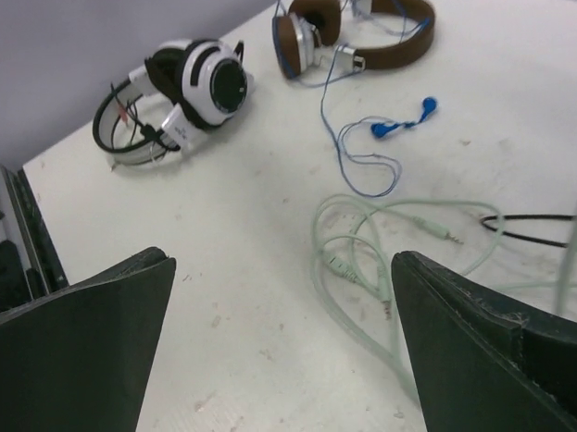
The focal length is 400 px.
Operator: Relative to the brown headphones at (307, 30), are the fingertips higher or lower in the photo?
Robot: In the photo, the fingertips appear lower than the brown headphones at (307, 30).
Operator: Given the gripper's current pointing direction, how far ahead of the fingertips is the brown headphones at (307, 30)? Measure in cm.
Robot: That'd be 43 cm.
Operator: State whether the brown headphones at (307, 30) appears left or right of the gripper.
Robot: Pretty sure it's right.
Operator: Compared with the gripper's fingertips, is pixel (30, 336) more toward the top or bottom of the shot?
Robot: Pixel (30, 336) is closer to the bottom edge than the gripper's fingertips.
